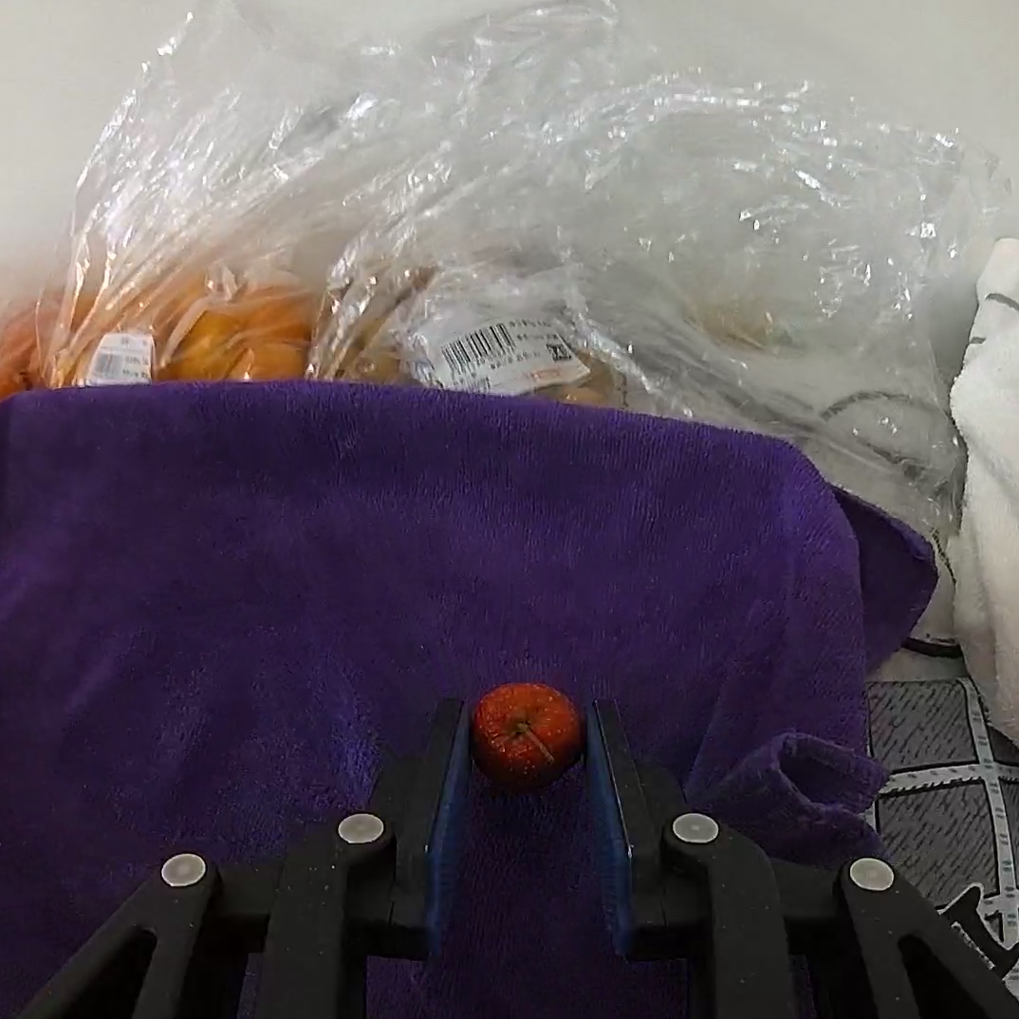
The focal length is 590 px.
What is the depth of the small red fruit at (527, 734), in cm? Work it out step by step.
Real span ~ 2.2 cm
Edge pixels: (527, 683), (527, 791)
Span in pixels = 791 - 683 = 108 px
Distance = focal length * real span / span in pixels = 590 * 2.2 / 108 = 12.0 cm
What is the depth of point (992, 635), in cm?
12.8
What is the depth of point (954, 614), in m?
0.150
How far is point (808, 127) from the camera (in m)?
0.139
